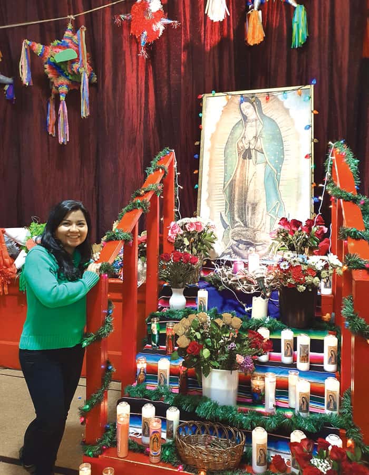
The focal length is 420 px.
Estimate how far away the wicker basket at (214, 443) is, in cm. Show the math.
Edges: (175, 445), (244, 445)
Real size ≈ 30.1 cm
Size in pixels = 244 − 175 = 69 px
Depth = focal length × real size ÷ size in pixels = 420 × 30.1 ÷ 69 = 183.2 cm
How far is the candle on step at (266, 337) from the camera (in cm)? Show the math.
Edges: (263, 327), (263, 362)
Real size ≈ 19.5 cm
Size in pixels = 362 − 327 = 35 px
Depth = focal length × real size ÷ size in pixels = 420 × 19.5 ÷ 35 = 234.0 cm
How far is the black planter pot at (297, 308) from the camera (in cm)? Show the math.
Edges: (295, 288), (295, 328)
Real size ≈ 23.2 cm
Size in pixels = 328 − 288 = 40 px
Depth = focal length × real size ÷ size in pixels = 420 × 23.2 ÷ 40 = 243.6 cm
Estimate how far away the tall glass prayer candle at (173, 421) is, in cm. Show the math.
Edges: (172, 406), (172, 440)
Real size ≈ 15.7 cm
Size in pixels = 440 − 406 = 34 px
Depth = focal length × real size ÷ size in pixels = 420 × 15.7 ÷ 34 = 193.9 cm
